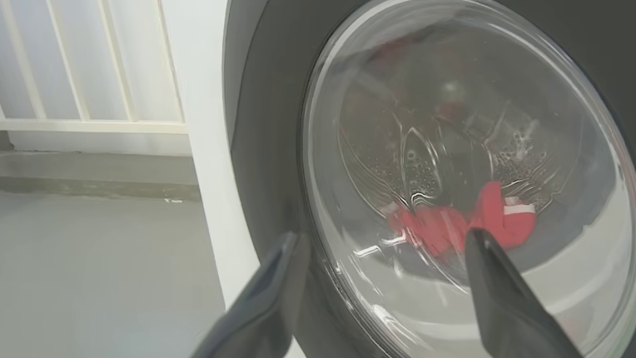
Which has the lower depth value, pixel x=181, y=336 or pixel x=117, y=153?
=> The closer one is pixel x=181, y=336.
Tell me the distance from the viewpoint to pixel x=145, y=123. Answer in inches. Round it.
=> The depth is 53 inches.
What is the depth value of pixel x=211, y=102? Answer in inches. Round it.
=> Estimated at 17 inches.
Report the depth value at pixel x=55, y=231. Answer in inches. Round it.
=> Depth: 51 inches.
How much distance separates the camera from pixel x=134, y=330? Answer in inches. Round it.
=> Around 35 inches.
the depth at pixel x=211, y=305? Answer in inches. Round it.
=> About 36 inches.
